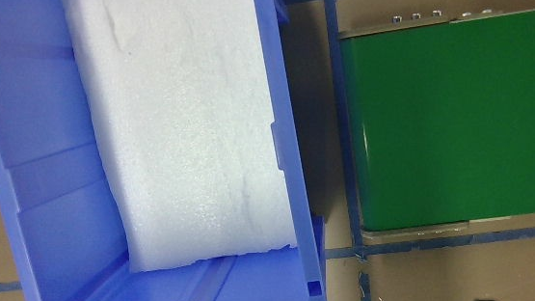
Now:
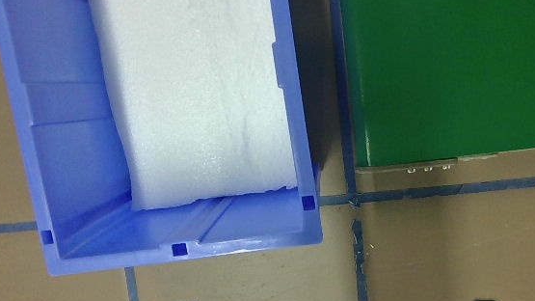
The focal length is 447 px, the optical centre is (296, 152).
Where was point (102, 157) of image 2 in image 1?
[96, 224]
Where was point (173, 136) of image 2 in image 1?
[170, 196]
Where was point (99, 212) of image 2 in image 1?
[95, 284]
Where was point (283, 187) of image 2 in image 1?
[287, 246]
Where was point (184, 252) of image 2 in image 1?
out of view
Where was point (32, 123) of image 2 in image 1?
[18, 209]
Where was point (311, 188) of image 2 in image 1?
[317, 273]
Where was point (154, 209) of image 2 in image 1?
[153, 271]
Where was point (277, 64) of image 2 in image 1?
[276, 145]
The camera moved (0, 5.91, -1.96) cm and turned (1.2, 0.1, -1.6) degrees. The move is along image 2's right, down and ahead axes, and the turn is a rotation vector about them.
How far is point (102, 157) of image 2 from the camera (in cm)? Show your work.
Match in image 1: (96, 224)
Lens distortion: small
Corrected for the turn = (96, 224) rotated by (-1.2, -0.1, 1.6) degrees = (92, 228)
Disparity in y = 228 - 157 = 71 px
Pixels from centre = 228 - 152 = 76 px
Depth = (focal length · move down - pixels from centre · move ahead) / disparity = (447 · 5.91 - 76 · (-1.96)) / 71 = (2641.77 - (-148.96)) / 71 = 2790.73 / 71 = 39.3 cm
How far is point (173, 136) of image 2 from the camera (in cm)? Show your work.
Match in image 1: (170, 196)
Lens distortion: small
Corrected for the turn = (170, 196) rotated by (-1.2, -0.1, 1.6) degrees = (168, 202)
Disparity in y = 202 - 136 = 66 px
Pixels from centre = 202 - 152 = 50 px
Depth = (focal length · move down - pixels from centre · move ahead) / disparity = (447 · 5.91 - 50 · (-1.96)) / 66 = (2641.77 - (-98)) / 66 = 2739.77 / 66 = 41.5 cm
